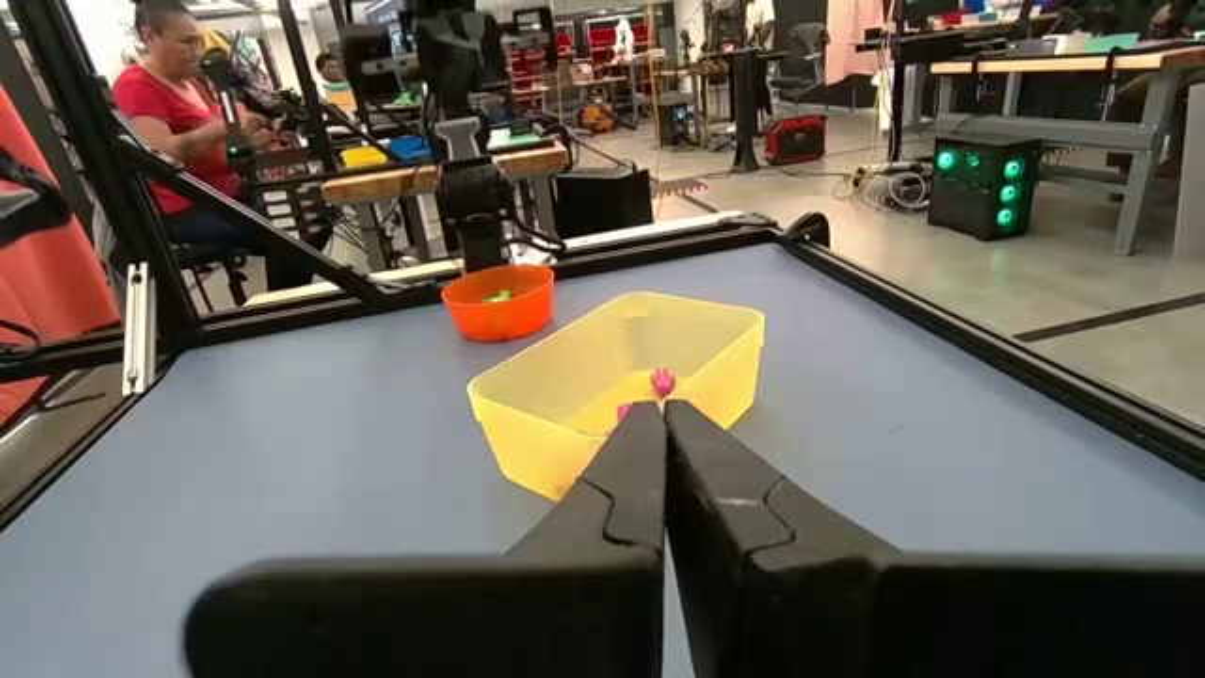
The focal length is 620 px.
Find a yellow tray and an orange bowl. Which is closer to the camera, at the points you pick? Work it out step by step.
Yellow tray: at (546, 398), depth ≈ 44.6 cm
Orange bowl: at (492, 321), depth ≈ 60.2 cm
Comparison: 44.6 < 60.2
Closer: yellow tray
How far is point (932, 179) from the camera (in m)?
3.450
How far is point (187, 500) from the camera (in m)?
0.422
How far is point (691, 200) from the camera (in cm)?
431.4
